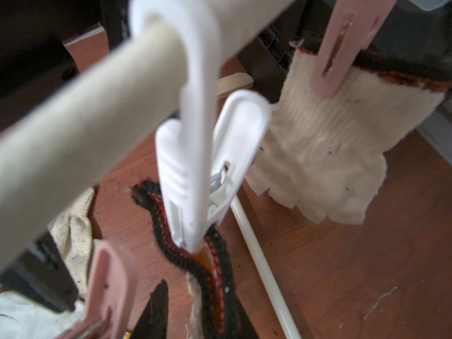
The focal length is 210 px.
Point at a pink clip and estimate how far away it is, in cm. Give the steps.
Pixel: (339, 43)
Opposite edges: (329, 20), (367, 45)
Size in pixels = √((367 − 329)² + (45 − 20)²) = 45 px
True size ≈ 2.1 cm
Distance = focal length × true size / size in pixels = 210 × 2.1 / 45 = 9.8 cm
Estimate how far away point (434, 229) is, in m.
0.252
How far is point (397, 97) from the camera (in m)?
0.097
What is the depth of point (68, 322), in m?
0.250
